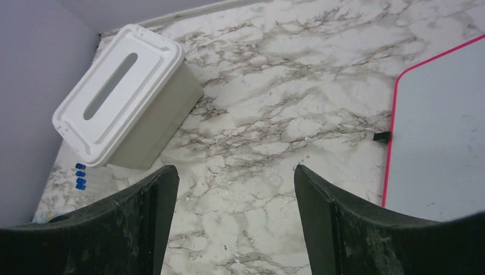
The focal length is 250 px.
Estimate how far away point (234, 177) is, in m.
0.509
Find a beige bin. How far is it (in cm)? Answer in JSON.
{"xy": [122, 113], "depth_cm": 47.1}
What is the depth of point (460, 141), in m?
0.307
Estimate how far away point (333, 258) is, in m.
0.084
